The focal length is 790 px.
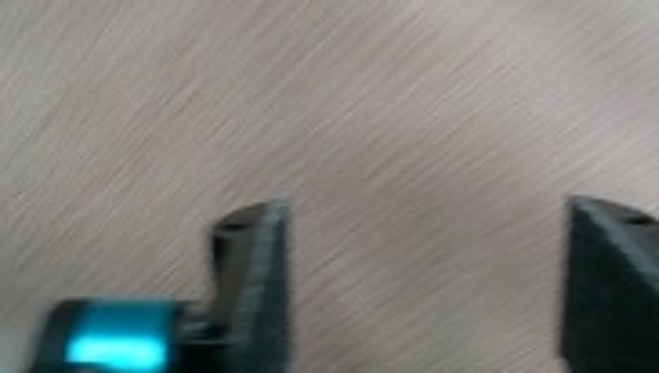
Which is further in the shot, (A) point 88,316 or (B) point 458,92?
(B) point 458,92

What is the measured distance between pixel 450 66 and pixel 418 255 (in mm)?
62

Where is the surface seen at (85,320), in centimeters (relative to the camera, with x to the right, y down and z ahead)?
(-2.5, 1.4, 8.1)

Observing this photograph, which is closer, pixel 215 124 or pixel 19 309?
pixel 19 309

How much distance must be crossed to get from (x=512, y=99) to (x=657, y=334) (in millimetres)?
135

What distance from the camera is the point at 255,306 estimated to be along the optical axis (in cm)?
8.5

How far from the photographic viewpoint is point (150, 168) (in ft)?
0.644

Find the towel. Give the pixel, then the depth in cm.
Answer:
(396, 38), 22.3 cm

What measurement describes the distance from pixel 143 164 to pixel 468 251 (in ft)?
0.271

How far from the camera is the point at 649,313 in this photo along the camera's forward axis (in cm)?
8.3

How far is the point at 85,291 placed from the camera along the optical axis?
17.5 centimetres

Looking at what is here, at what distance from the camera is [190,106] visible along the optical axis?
0.209 metres

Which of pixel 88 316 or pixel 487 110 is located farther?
pixel 487 110

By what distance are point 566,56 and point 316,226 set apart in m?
0.089

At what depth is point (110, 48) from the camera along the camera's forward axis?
0.222 metres

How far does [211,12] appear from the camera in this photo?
0.229 metres

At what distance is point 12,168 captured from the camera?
0.647 ft

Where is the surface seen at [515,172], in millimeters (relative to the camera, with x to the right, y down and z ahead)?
(46, -3, 195)
